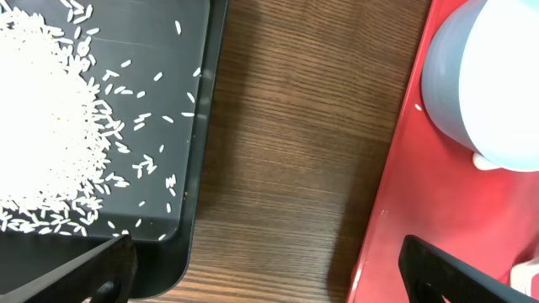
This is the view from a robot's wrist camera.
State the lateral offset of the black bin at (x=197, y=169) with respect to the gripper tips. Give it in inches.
1.6 inches to the left.
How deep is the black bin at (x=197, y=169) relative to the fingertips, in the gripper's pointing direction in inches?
2.7 inches.
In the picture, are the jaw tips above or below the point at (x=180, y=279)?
Above.
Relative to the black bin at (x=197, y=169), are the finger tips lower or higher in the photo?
Lower.
